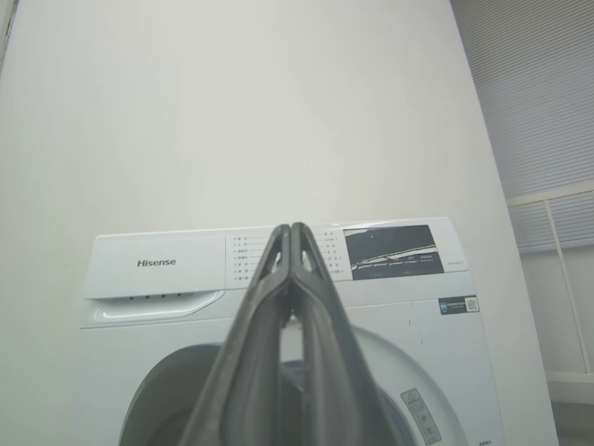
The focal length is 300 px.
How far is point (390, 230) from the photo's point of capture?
1.788 feet

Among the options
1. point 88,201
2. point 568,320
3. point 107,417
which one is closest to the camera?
point 107,417

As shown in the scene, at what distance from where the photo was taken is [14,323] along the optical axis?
2.940 ft

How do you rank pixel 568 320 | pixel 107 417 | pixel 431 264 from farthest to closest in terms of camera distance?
pixel 568 320
pixel 431 264
pixel 107 417

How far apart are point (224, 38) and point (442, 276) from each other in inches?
41.35

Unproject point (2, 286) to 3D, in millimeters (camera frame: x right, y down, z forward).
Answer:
(-906, 196, 906)

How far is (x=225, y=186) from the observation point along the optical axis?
3.041 ft

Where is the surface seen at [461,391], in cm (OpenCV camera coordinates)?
(25.5, 26.3, 47.2)

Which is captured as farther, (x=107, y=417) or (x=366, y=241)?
(x=366, y=241)

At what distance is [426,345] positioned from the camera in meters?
0.484

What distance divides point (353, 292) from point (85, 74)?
1.138 m

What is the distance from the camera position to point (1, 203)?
3.107ft

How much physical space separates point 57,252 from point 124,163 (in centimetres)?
34.3

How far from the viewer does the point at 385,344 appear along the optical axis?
476mm

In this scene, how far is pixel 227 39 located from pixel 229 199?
23.53 inches

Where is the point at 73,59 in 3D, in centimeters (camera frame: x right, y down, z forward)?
(-76.4, -55.7, 99.7)

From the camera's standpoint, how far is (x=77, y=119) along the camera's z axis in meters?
1.005

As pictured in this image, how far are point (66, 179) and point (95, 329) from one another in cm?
79.1

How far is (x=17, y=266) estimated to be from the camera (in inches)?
36.31

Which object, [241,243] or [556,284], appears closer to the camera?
[241,243]

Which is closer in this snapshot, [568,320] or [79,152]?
[79,152]

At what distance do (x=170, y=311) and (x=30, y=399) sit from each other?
2.710ft

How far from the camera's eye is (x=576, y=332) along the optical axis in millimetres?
1526
